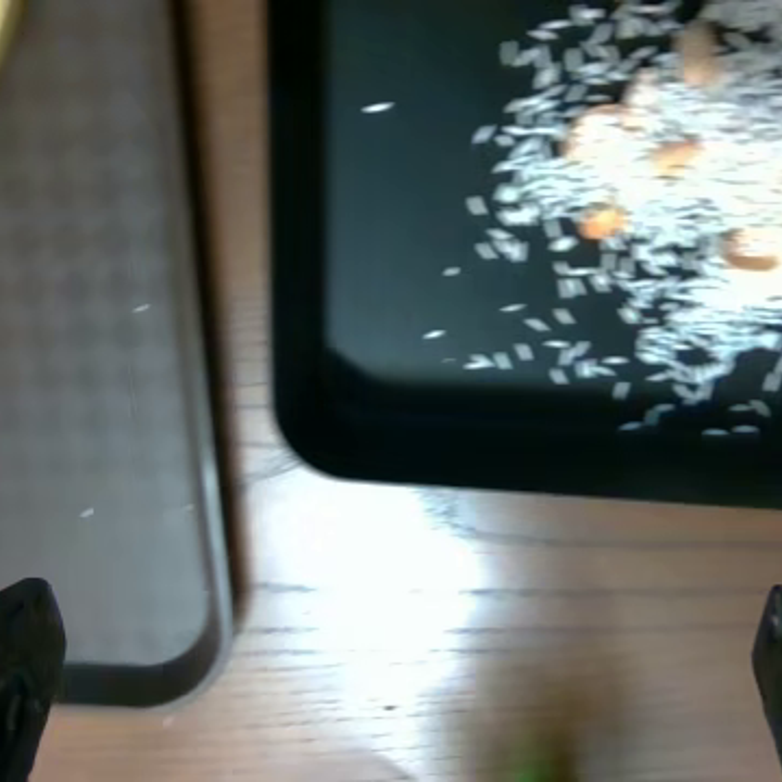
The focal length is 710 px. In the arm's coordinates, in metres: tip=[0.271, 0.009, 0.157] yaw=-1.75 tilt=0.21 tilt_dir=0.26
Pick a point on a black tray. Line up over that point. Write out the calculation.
Black tray: pixel (389, 415)
Spot straight below the gripper: (444, 377)
Error right in the picture: about -0.020 m
Error up in the picture: about -0.016 m
Picture right, in the arm's axes = (cos(yaw), sin(yaw)) = (cos(-1.75), sin(-1.75)) = (-0.178, -0.984)
Picture up, in the arm's axes = (-sin(yaw), cos(yaw)) = (0.984, -0.178)
Move = error right * picture right + error up * picture up = -0.020 * (-0.178, -0.984) + (-0.016) * (0.984, -0.178) = (-0.012, 0.023) m
Target = tip + move = (0.271, 0.009) + (-0.012, 0.023) = (0.259, 0.032) m
Distance to move = sqrt((-0.012)^2 + 0.023^2) = 0.026 m
Lined up to begin with (within 0.02 m)? 0.026 >= 0.02, so no
